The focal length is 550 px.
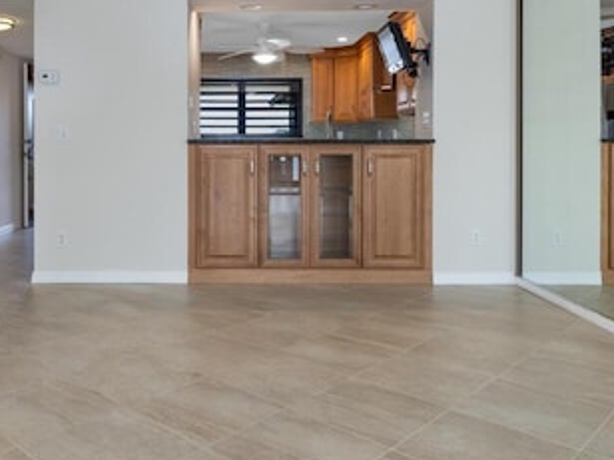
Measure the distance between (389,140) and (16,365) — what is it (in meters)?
2.72

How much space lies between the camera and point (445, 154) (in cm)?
401

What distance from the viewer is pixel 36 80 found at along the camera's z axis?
3.77 meters

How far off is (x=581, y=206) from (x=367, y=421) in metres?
2.54

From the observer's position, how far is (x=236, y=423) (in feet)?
6.70

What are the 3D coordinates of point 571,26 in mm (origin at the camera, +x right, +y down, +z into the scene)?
(1831, -1431, 3760)

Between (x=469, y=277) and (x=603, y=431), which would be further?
(x=469, y=277)

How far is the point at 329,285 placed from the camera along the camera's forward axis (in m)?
4.10

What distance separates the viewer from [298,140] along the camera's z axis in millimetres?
4034

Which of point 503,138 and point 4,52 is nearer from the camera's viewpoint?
point 503,138

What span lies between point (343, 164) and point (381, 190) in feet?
1.10

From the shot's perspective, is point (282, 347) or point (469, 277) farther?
point (469, 277)

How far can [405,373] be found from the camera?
252 centimetres

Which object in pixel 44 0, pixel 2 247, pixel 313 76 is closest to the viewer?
pixel 44 0

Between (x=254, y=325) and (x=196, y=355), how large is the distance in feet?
1.72

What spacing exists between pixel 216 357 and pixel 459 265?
2.17 m

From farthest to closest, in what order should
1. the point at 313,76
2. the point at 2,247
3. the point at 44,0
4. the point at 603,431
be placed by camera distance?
the point at 313,76, the point at 2,247, the point at 44,0, the point at 603,431

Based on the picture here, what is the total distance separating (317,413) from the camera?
84.0 inches

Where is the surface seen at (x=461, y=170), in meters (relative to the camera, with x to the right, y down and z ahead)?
(1.12, -0.46, 4.03)

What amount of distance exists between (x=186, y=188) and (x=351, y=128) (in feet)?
9.93

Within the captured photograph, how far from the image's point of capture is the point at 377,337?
2.99 m

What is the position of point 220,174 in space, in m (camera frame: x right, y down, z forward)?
(-0.65, -0.43, 4.02)

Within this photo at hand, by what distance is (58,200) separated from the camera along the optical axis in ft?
12.9
